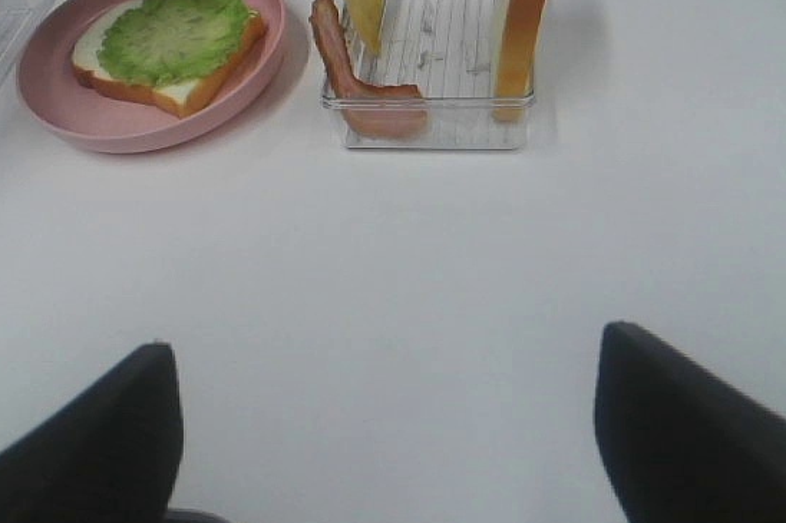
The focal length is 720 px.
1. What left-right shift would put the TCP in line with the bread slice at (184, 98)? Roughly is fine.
Left 129 mm.
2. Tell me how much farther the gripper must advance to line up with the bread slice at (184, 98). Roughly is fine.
Around 402 mm.
